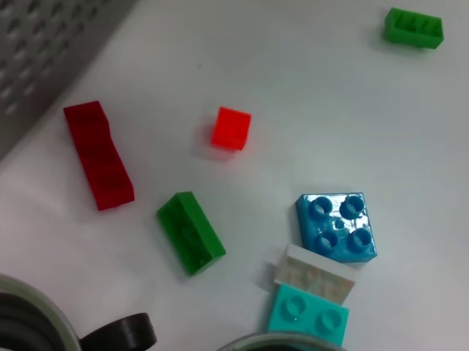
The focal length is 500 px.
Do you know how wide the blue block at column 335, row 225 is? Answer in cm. 3.3
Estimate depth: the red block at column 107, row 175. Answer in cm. 21.3
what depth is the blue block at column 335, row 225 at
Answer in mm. 230
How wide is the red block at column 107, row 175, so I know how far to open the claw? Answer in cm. 1.5
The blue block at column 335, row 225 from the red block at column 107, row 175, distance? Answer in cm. 10.3
